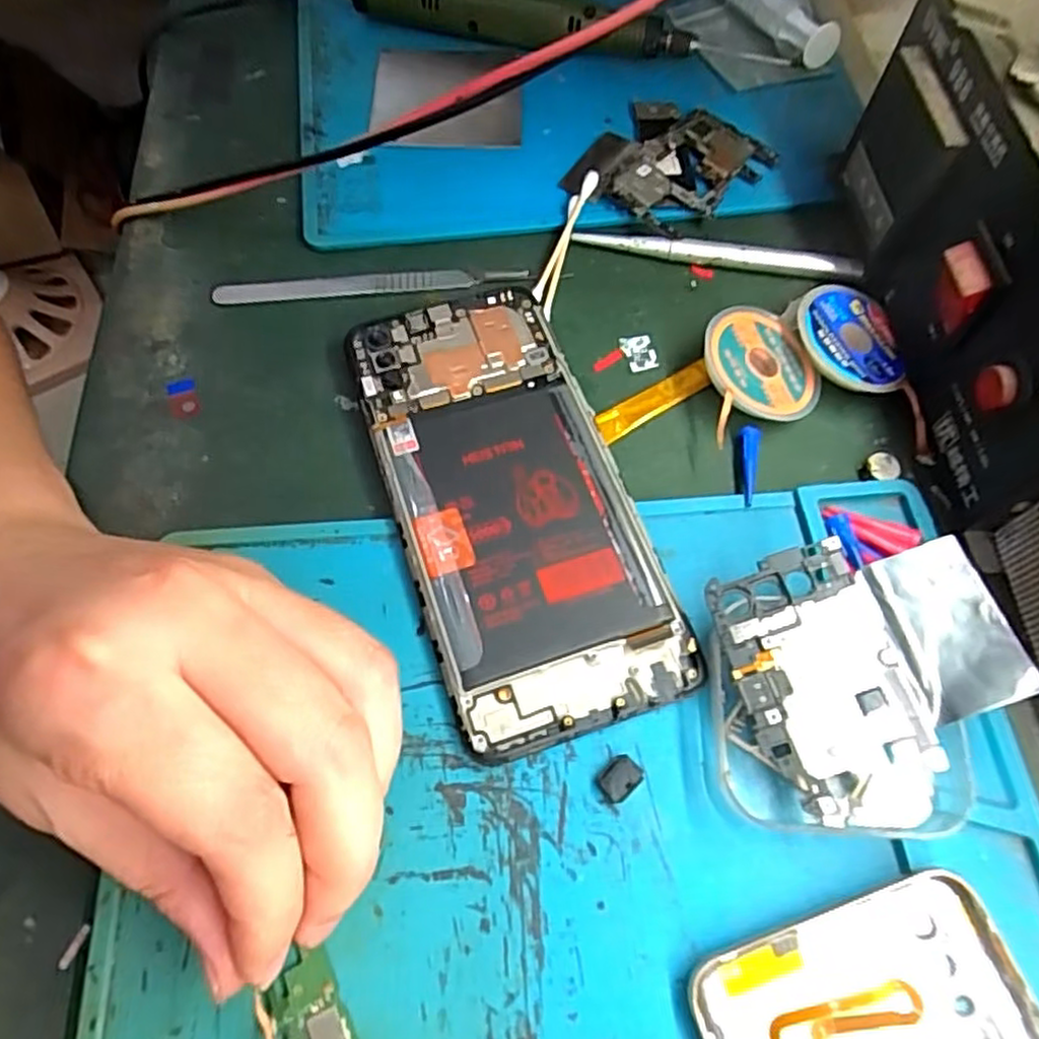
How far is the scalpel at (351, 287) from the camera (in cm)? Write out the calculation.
Edges: (211, 297), (530, 274)
Real size across the line of sight: about 12.4 cm
Size in the image = sqrt((530 - 211)^2 + (297 - 274)^2) = 320 px
Focal length: about 720 px
Depth = focal length * real size / size in the image = 720 * 12.4 / 320 = 27.9 cm
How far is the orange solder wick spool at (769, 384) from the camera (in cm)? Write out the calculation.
Edges: (721, 311), (721, 445)
Real size across the line of sight: about 4.7 cm
Size in the image = 445 - 311 = 134 px
Depth = focal length * real size / size in the image = 720 * 4.7 / 134 = 25.3 cm
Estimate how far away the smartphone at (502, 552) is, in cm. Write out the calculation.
Edges: (442, 302), (594, 729)
Real size across the line of sight: about 14.7 cm
Size in the image = sqrt((594 - 442)^2 + (729 - 302)^2) = 453 px
Depth = focal length * real size / size in the image = 720 * 14.7 / 453 = 23.4 cm
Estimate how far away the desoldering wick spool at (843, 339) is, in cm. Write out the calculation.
Edges: (798, 300), (901, 387)
Real size across the line of sight: about 4.8 cm
Size in the image = sqrt((901 - 798)^2 + (387 - 300)^2) = 135 px
Depth = focal length * real size / size in the image = 720 * 4.8 / 135 = 25.6 cm
